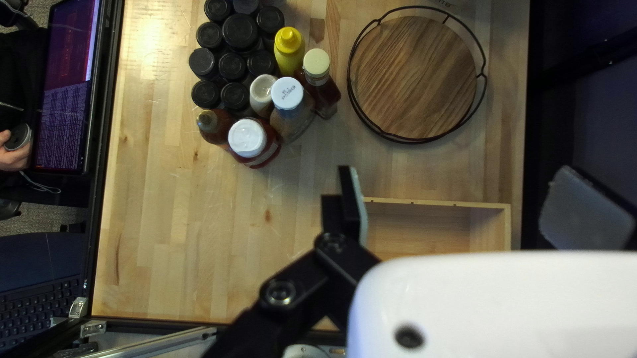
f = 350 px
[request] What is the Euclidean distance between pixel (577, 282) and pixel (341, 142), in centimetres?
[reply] 57.1 cm.
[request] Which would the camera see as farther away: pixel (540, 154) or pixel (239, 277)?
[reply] Pixel (540, 154).
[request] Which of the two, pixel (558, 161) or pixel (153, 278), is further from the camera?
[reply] Pixel (558, 161).
